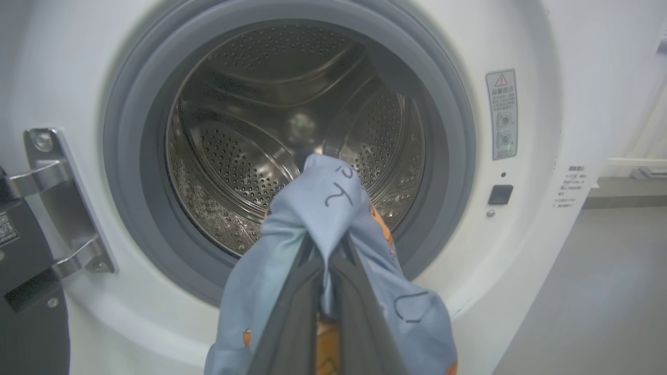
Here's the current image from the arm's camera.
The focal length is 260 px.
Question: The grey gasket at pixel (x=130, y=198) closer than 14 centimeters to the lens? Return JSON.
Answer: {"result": false}

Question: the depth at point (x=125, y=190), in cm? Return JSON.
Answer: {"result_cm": 20.1}

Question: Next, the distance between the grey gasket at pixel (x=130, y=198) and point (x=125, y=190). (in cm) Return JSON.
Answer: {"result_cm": 0.8}

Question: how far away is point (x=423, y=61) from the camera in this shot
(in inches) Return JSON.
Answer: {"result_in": 7.1}

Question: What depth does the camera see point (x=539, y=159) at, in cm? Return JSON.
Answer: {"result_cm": 22.6}

